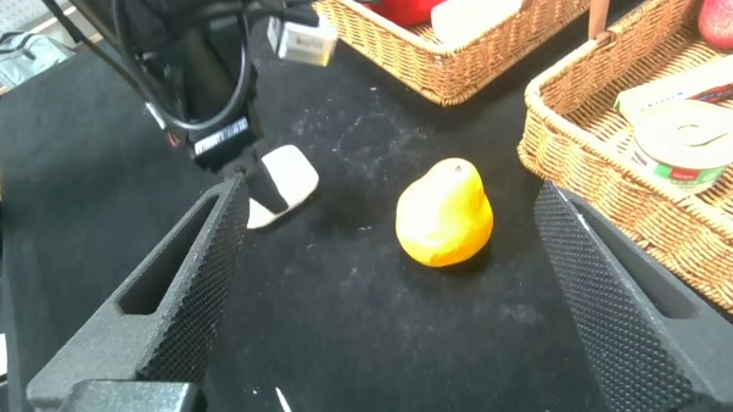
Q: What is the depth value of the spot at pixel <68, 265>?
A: 0.401 m
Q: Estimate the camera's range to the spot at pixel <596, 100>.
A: 0.365 m
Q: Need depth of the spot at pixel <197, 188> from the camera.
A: 0.422 m
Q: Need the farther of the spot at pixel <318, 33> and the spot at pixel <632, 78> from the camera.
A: the spot at pixel <632, 78>
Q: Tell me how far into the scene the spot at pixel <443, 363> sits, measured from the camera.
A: 0.272 m
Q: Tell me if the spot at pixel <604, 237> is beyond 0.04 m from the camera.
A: yes
